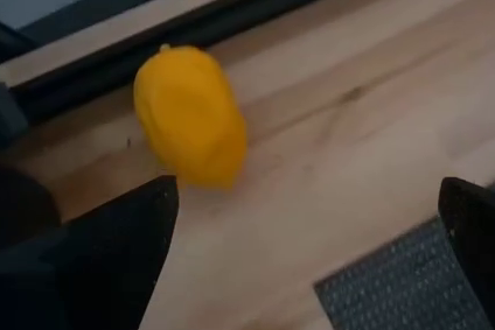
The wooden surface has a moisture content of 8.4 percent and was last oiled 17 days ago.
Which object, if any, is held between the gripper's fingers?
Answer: The gripper is not holding anything.
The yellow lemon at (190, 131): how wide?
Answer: 0.048 metres
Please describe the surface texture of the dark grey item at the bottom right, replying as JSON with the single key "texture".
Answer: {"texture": "woven"}
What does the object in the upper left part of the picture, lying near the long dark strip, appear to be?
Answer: It appears to be a yellow lemon.
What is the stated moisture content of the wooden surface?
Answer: 8.4 percent
